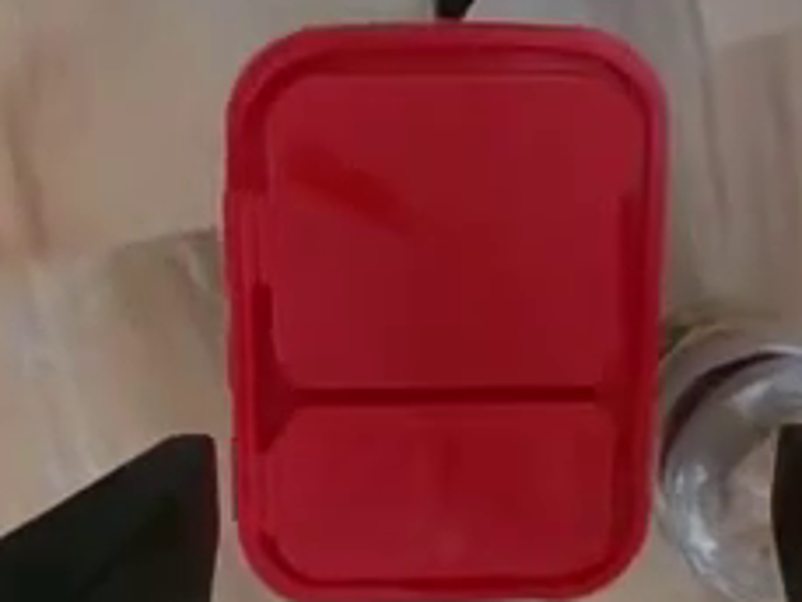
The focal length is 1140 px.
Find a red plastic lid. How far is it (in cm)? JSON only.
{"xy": [443, 309], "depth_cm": 12.4}
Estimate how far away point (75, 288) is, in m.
0.20
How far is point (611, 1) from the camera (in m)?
0.20
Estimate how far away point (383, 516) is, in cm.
12.8
